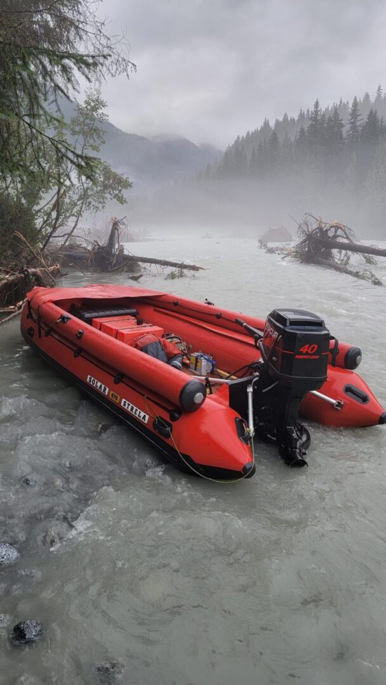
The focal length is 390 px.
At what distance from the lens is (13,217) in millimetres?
8469

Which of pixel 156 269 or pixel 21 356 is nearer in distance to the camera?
pixel 21 356

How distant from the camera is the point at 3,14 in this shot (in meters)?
4.01

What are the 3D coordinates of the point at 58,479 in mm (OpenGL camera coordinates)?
(-973, -991, -2816)

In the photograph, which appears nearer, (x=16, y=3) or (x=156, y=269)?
(x=16, y=3)

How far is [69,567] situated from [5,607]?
1.12 ft

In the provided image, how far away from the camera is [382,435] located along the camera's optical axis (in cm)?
366

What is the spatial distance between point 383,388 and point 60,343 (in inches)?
152

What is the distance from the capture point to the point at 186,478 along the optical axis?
2.94 m

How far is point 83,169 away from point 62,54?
0.97 m

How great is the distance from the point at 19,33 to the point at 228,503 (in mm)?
4940

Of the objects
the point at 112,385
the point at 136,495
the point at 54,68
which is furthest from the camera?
the point at 54,68

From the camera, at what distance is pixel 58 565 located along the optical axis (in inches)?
83.7

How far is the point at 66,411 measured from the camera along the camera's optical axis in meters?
3.92

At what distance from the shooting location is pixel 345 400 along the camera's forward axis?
362 centimetres

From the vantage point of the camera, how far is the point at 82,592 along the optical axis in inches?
78.7

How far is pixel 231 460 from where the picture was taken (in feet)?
9.05

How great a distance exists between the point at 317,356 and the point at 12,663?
2.47m

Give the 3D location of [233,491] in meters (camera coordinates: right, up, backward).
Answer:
(0.30, -1.09, -2.82)

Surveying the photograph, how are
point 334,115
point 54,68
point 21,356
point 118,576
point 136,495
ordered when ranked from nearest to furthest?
point 118,576 → point 136,495 → point 54,68 → point 21,356 → point 334,115

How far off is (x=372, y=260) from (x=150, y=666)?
666 inches

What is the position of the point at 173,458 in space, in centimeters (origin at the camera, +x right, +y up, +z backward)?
(-15, -89, -300)

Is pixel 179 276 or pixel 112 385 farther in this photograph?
pixel 179 276
